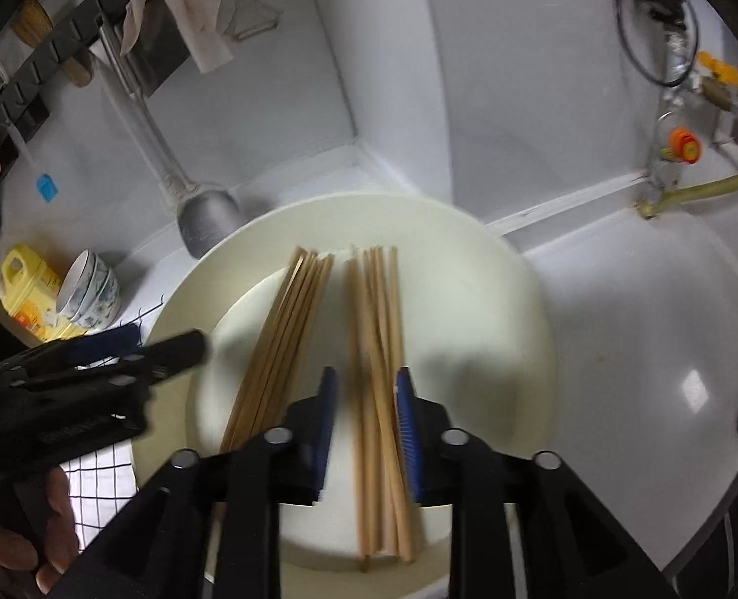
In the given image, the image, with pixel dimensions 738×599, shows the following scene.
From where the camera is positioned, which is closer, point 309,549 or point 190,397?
point 309,549

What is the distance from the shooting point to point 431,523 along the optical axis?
5.57 inches

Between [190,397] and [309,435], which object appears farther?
[190,397]

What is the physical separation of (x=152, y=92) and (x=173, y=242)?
250 millimetres

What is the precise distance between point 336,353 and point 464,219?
13.4cm

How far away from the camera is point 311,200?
0.26 metres

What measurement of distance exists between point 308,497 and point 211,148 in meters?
0.44

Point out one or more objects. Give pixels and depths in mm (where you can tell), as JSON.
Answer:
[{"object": "cream round basin", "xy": [489, 287], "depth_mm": 209}, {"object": "yellow bottle", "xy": [30, 287]}]

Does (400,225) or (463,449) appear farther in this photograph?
(400,225)

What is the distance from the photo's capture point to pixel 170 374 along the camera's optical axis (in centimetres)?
11.6

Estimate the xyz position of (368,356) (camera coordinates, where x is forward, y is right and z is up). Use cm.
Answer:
(21.6, 0.0, -4.0)

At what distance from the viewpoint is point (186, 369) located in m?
0.13

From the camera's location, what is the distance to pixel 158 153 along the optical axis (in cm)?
31.5

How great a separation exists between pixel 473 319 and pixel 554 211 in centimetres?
14.5

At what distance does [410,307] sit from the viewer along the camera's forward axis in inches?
9.23

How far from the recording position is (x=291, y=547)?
0.14 meters

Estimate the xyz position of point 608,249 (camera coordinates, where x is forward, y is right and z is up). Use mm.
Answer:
(252, 256, 56)

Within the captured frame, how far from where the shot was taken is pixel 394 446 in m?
0.17
